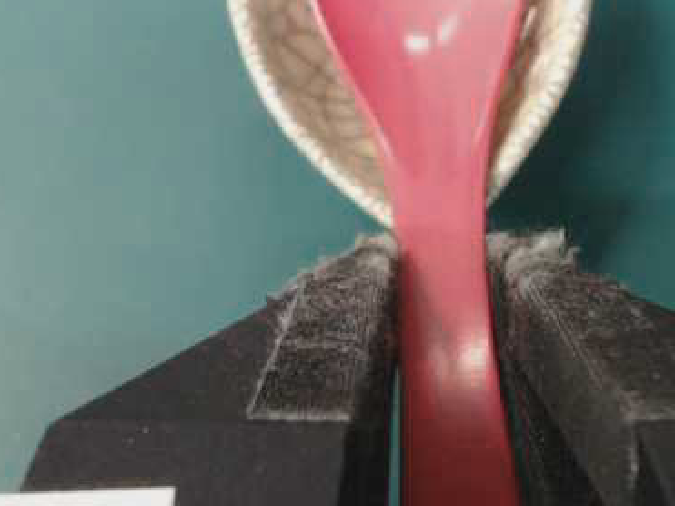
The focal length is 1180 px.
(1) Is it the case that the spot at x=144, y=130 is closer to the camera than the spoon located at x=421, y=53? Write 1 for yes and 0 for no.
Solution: 0
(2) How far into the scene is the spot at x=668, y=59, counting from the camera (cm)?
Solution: 22.4 cm
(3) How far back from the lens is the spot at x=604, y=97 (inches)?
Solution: 8.7 in
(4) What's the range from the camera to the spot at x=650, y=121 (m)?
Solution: 0.218 m
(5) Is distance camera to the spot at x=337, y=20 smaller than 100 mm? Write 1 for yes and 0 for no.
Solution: 0
